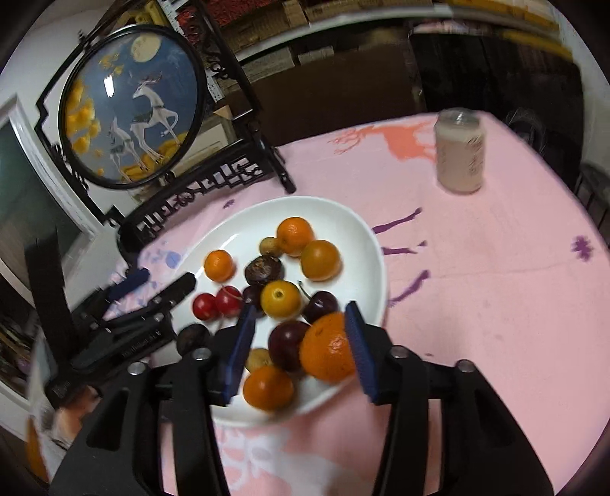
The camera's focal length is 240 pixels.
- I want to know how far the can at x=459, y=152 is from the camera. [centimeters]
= 19.5
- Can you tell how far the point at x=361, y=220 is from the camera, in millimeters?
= 217
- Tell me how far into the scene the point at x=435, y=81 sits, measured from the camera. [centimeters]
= 61.1
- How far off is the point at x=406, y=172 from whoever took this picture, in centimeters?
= 29.3
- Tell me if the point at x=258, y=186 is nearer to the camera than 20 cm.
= No.
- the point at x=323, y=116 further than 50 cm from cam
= Yes.
